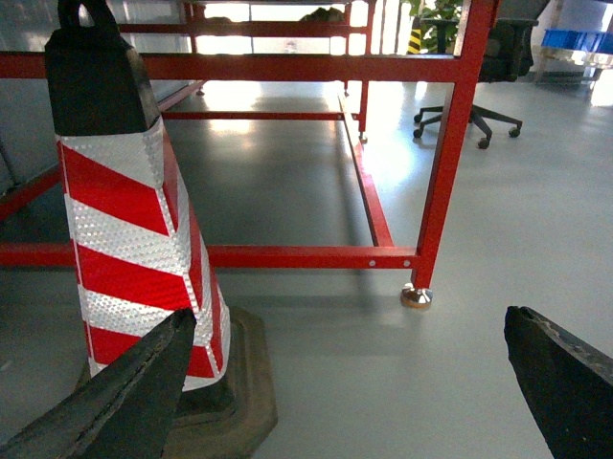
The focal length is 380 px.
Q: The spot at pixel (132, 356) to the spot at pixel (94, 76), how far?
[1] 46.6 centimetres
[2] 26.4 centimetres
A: 1
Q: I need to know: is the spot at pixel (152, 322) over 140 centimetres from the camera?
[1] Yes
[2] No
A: 2
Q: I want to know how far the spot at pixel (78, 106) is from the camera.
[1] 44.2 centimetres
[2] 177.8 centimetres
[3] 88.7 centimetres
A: 1
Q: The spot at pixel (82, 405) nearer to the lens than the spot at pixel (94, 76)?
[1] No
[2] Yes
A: 2
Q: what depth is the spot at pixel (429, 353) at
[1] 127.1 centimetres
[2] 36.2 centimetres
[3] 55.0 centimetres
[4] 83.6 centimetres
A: 4
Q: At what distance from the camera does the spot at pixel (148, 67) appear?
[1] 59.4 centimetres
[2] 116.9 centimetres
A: 1
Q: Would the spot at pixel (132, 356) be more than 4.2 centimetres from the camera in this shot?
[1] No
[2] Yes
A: 2
